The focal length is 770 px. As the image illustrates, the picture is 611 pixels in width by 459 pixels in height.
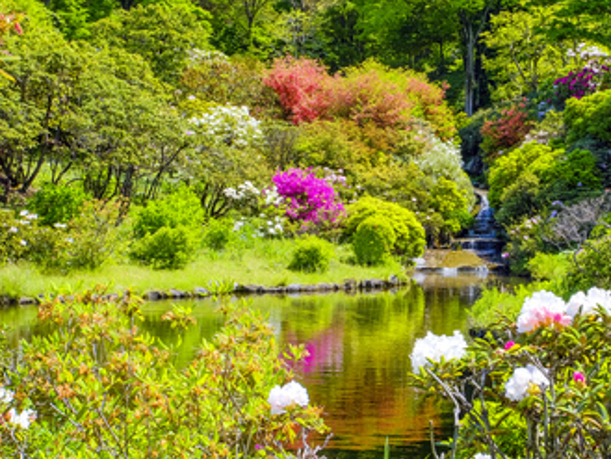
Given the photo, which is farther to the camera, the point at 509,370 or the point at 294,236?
the point at 294,236

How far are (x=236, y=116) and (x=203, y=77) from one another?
3.99 metres

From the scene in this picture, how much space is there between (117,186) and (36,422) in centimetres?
1316

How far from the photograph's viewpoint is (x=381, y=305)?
1308 cm

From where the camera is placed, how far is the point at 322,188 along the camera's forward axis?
18.4 m

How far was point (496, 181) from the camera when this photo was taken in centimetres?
1934

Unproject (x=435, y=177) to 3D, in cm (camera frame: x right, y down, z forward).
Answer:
(358, -143, 2078)

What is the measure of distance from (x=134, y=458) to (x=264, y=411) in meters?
0.87

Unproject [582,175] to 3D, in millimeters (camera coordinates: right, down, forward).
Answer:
(6014, -1167, 16048)

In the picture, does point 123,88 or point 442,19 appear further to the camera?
point 442,19

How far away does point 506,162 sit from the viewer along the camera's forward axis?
19.2 m

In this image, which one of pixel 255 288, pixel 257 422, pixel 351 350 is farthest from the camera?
pixel 255 288

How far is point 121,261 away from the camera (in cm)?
1505

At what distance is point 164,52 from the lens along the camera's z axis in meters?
24.3

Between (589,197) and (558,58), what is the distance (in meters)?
12.2

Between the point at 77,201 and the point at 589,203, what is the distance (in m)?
9.56

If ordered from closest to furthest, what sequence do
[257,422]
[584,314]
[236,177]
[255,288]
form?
[584,314], [257,422], [255,288], [236,177]

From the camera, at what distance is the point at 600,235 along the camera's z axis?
10298 millimetres

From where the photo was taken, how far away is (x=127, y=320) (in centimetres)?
360

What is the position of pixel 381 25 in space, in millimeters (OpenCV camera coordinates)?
(3236, -8698, 32102)

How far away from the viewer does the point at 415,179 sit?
20237 mm

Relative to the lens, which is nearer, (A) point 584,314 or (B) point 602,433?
(B) point 602,433

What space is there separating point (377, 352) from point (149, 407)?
21.4 ft
